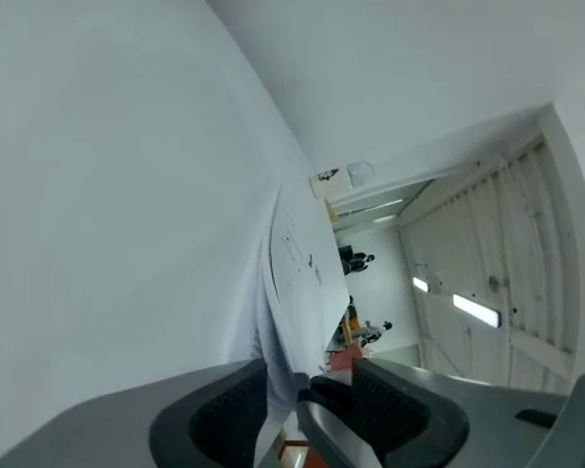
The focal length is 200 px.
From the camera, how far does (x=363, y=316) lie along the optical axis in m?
4.534

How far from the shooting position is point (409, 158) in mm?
1357

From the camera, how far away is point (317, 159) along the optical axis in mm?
1126

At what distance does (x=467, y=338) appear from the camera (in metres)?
2.591

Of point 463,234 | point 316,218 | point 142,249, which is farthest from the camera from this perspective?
point 463,234

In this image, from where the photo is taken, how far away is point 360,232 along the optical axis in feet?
16.142

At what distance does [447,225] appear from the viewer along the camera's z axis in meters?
2.945

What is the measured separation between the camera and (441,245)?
3.316 m

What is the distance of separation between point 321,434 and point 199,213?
5.86 inches

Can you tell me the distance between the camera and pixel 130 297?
0.222 feet

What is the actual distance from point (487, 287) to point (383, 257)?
8.942 feet

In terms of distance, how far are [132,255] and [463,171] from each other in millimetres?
2824

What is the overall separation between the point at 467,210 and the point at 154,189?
3.386m

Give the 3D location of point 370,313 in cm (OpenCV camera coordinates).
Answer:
(195.8, 197.4, 451.0)

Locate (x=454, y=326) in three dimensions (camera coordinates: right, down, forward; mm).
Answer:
(3350, 1812, 3075)

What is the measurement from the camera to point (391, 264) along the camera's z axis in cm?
462.2

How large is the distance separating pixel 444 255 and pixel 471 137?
9.583ft

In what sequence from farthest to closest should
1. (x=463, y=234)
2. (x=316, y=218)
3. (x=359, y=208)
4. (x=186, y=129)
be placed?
(x=359, y=208) > (x=463, y=234) > (x=316, y=218) > (x=186, y=129)

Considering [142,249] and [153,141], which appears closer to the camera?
[142,249]

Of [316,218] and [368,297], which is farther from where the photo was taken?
[368,297]

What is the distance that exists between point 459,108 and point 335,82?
73.4cm

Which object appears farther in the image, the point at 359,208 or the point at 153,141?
the point at 359,208

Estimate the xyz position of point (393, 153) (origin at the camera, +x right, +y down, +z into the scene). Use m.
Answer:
(0.669, -0.566, 1.235)
